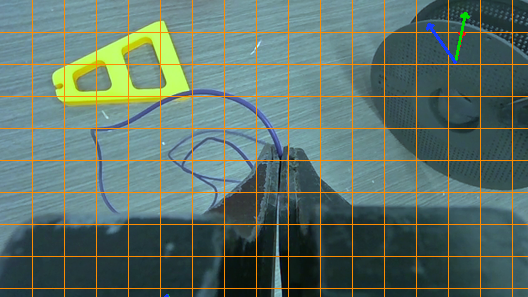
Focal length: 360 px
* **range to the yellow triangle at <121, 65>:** 38.2 centimetres
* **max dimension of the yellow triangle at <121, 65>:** 12.5 centimetres
